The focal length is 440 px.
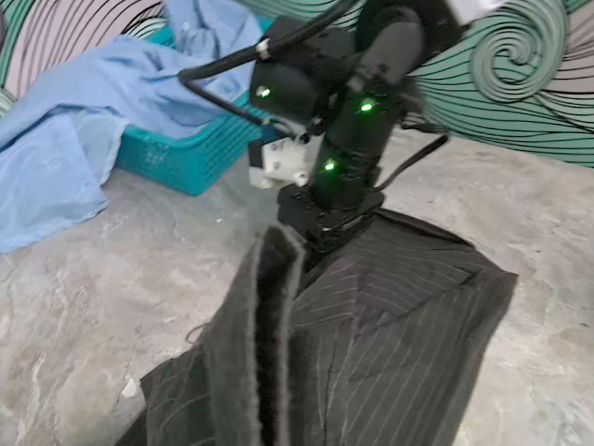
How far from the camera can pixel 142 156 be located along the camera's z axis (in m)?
0.615

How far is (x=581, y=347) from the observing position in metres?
0.452

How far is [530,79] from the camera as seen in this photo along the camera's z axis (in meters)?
0.713

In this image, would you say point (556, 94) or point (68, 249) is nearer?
point (68, 249)

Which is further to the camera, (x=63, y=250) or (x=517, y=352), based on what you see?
(x=63, y=250)

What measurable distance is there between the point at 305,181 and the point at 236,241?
150 millimetres

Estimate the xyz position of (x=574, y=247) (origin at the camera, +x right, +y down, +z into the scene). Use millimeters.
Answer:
(320, 32, 554)

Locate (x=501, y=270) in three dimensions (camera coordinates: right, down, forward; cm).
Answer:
(21.6, 5.2, 49.6)

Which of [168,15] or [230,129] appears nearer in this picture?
[230,129]

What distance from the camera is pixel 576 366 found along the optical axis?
437mm

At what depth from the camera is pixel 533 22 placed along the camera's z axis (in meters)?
0.681

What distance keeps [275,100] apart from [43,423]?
354 millimetres

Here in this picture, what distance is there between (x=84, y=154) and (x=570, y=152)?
2.321ft

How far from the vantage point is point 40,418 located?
15.32 inches

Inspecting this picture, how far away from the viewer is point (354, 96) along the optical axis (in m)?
0.371

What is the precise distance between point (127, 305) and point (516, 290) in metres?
0.436

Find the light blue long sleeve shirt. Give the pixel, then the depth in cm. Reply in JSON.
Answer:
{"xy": [54, 156], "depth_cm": 55.2}

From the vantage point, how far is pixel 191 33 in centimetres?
78.2
